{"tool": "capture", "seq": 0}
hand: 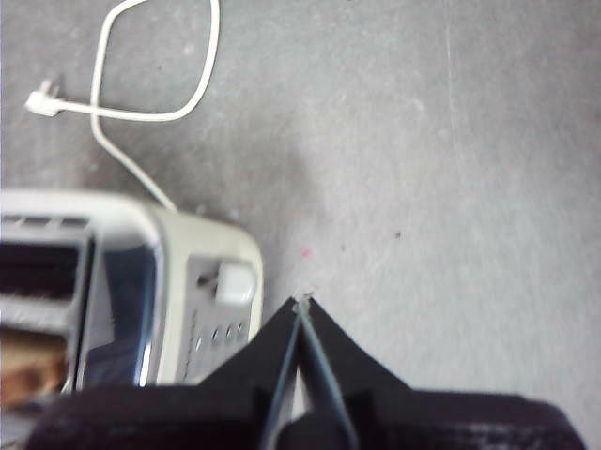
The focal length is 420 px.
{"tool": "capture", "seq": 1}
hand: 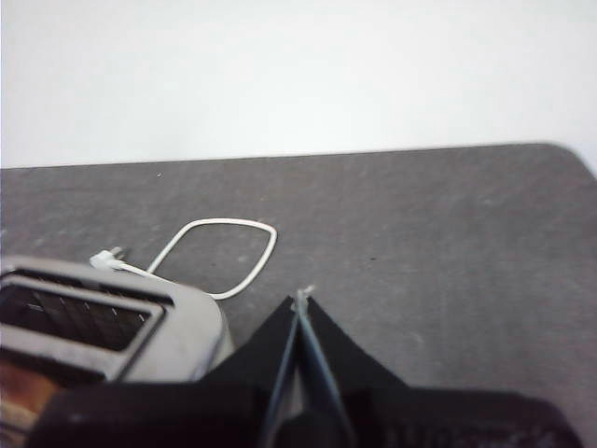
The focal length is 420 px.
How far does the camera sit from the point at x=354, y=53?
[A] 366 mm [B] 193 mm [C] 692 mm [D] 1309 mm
C
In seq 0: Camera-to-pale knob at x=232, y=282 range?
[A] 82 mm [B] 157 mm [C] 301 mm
C
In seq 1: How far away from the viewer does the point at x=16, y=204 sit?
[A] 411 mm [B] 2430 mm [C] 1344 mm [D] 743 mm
D
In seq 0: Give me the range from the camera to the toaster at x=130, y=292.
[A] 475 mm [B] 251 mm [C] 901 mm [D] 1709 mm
B
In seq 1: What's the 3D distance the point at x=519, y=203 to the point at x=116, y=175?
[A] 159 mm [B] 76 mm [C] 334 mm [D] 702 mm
D
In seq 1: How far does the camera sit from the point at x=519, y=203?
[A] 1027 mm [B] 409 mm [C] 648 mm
C
